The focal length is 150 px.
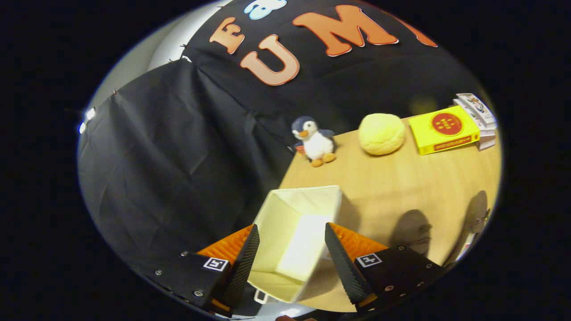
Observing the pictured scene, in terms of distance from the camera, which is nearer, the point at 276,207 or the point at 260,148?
the point at 276,207

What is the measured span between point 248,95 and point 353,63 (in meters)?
0.74

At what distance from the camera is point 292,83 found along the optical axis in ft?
2.23

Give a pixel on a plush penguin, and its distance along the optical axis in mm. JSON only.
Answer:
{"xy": [313, 140], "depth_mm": 592}

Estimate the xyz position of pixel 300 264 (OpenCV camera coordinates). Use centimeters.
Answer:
(3.0, 31.4, 32.1)

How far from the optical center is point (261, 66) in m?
0.65

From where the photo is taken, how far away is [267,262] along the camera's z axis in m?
0.32

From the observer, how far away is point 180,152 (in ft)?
2.42

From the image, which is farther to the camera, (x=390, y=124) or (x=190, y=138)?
(x=190, y=138)

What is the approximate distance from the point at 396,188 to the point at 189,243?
1054mm

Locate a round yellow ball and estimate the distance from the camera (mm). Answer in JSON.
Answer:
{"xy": [382, 133], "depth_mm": 388}

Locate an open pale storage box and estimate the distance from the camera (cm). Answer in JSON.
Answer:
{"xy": [296, 236], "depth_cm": 39.8}

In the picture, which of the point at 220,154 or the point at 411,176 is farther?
the point at 220,154

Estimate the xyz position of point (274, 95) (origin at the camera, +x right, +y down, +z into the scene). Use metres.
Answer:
(-0.098, -0.506, 0.814)

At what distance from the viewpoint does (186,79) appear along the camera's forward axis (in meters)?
0.79

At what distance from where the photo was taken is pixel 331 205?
33.6cm

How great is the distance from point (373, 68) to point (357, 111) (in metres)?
0.28

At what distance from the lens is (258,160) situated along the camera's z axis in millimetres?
1020

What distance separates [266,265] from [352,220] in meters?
0.27

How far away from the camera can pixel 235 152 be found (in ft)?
3.27
